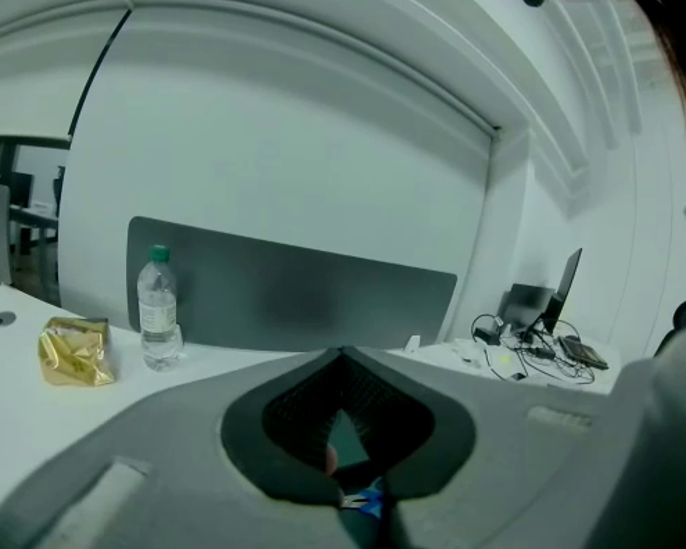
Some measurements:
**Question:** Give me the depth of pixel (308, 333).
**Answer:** 47.7 centimeters

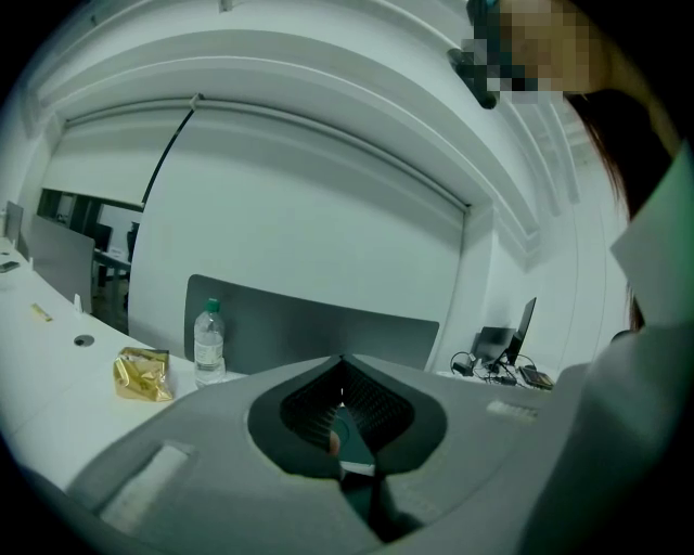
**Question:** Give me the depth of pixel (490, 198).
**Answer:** 81.4 centimeters

